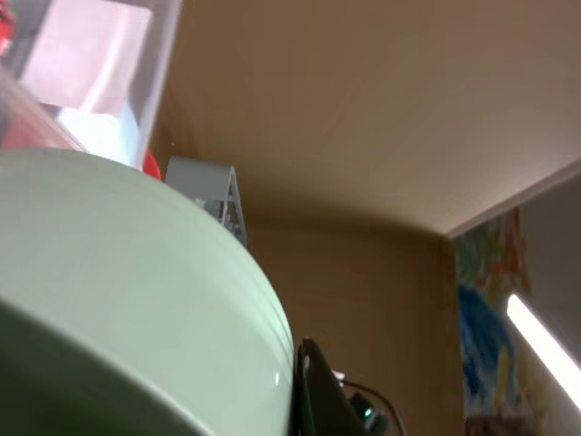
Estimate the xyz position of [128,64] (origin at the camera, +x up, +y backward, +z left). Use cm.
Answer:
(8.9, -22.7, 9.3)

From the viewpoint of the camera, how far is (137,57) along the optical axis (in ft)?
0.751

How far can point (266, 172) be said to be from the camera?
806 millimetres

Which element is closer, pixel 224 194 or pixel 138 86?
pixel 138 86

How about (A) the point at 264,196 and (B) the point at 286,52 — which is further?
(A) the point at 264,196

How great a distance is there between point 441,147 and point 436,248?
434 mm

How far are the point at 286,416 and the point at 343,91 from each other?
559 mm

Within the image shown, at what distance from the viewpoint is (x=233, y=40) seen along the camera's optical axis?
1.718 ft

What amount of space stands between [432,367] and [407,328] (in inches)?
4.22

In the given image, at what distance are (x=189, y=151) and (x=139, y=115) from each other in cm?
49.1

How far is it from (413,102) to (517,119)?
160 mm

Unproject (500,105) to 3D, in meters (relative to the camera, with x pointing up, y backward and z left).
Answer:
(0.161, -0.563, -0.303)

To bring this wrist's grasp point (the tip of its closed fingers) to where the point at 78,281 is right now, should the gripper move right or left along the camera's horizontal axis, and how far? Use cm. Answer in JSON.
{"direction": "left", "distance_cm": 3.0}

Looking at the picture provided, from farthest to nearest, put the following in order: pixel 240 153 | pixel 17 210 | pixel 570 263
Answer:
pixel 570 263, pixel 240 153, pixel 17 210

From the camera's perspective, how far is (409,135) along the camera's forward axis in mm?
645

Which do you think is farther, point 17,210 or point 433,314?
point 433,314

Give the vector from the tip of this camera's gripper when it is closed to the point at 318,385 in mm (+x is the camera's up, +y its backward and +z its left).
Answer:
(5, 27, -6)

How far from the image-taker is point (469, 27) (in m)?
0.457

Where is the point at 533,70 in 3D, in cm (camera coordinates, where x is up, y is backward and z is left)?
(19.0, -50.2, -31.3)

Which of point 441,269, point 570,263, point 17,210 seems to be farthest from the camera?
point 570,263

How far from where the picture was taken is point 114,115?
0.713ft

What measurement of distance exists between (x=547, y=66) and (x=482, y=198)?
1.147ft

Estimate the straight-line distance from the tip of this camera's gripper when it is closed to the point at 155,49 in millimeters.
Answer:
209

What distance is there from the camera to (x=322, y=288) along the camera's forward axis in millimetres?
985

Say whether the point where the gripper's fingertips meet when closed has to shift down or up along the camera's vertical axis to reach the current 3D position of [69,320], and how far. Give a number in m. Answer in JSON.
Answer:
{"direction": "up", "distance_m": 0.021}

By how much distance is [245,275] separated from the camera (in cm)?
8.1

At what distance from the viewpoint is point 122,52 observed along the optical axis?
229 mm
